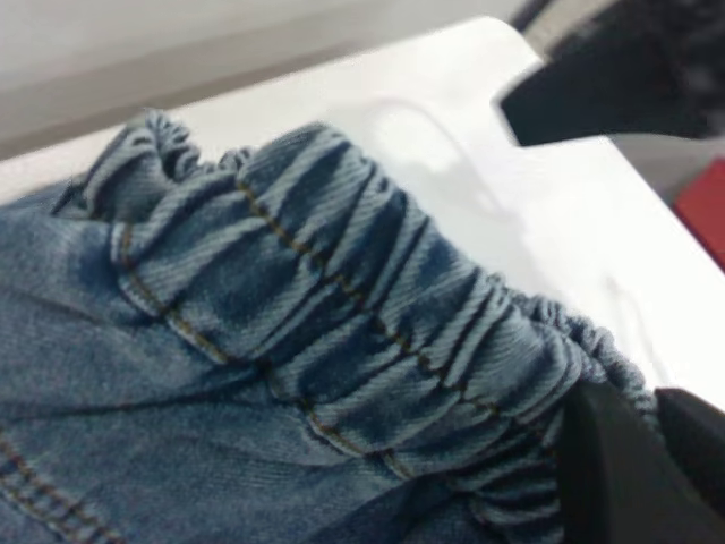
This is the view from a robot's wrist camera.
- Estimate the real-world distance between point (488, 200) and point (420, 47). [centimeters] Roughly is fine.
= 14
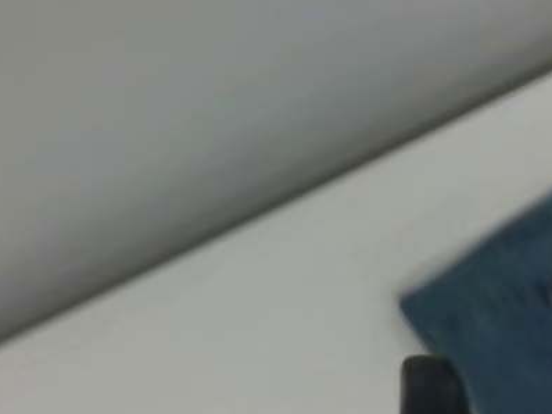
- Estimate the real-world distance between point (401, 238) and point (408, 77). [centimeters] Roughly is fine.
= 15
